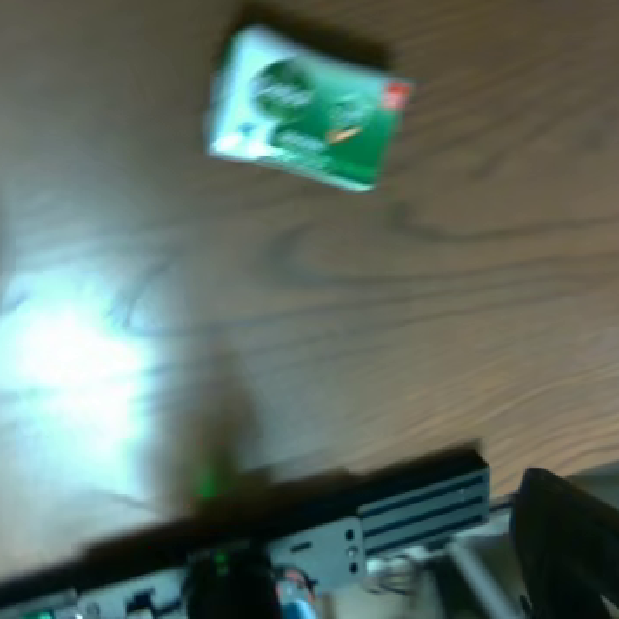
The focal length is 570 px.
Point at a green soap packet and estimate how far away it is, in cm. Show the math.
Position in the image: (305, 106)
Opposite edges: (216, 83), (387, 147)
Apparent size = sqrt((387 - 216)^2 + (147 - 83)^2) = 183 px
True size: about 8.9 cm
Distance from the camera = focal length * true size / apparent size = 570 * 8.9 / 183 = 27.7 cm
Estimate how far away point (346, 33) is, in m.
0.278
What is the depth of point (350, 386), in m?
0.372
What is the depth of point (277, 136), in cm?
26.3
